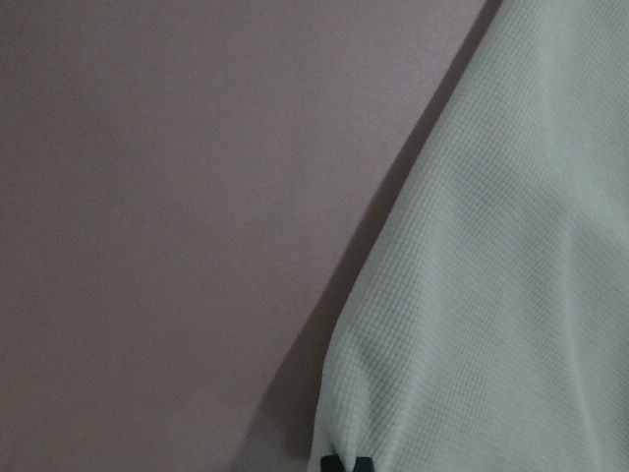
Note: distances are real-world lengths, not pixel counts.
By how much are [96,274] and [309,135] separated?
81 millimetres

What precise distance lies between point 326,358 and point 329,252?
37 millimetres

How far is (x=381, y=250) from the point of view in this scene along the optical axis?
0.17 meters

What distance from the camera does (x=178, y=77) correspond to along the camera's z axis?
0.14 metres

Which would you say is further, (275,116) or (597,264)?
(597,264)

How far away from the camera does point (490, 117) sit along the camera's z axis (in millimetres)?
178

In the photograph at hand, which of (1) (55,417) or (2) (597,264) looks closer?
(1) (55,417)

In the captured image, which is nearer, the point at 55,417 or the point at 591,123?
the point at 55,417

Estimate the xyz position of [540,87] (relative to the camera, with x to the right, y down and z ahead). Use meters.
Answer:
(0.092, -0.062, 0.188)

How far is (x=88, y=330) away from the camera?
13.7cm

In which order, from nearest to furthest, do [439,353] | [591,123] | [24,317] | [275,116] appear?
[24,317] → [275,116] → [439,353] → [591,123]

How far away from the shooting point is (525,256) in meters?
0.19

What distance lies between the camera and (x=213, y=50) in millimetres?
145

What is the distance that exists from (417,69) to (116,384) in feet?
0.49

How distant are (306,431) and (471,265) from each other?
0.09 m

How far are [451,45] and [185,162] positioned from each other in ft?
0.36

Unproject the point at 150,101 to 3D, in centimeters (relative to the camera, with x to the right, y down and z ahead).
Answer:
(-5.0, -4.2, 13.9)

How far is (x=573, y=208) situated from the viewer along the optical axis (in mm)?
195

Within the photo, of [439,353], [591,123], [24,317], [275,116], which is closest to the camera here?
[24,317]

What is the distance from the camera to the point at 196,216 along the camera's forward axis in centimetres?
14.6

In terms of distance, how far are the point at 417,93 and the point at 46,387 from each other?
0.16 meters

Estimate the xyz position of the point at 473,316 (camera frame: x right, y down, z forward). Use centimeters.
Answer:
(6.3, 3.1, 18.3)

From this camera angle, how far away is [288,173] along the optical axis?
0.16 metres
